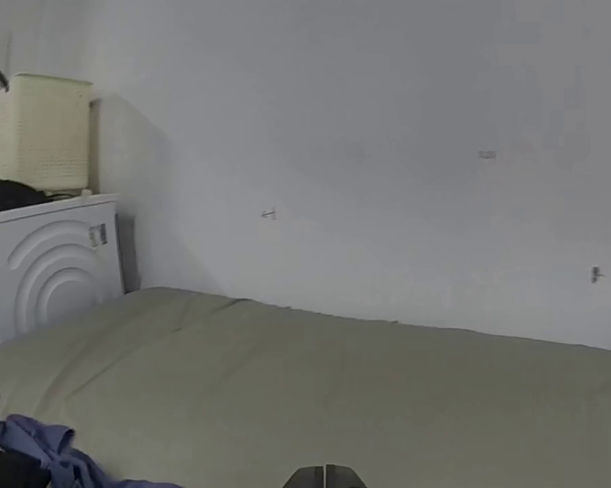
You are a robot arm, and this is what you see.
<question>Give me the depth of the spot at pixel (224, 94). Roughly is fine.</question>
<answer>4 feet</answer>
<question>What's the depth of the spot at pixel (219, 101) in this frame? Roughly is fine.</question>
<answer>4 feet</answer>
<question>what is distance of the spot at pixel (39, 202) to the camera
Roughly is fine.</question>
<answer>4 feet</answer>
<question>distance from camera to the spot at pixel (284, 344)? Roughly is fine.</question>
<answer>3 feet</answer>
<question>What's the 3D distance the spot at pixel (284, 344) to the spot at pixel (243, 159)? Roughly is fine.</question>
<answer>2 feet</answer>
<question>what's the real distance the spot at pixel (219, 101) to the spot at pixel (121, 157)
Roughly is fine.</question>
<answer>2 feet</answer>
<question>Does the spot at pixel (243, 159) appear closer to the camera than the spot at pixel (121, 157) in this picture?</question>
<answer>Yep</answer>
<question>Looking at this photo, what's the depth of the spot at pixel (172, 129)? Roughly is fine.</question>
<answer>4 feet</answer>
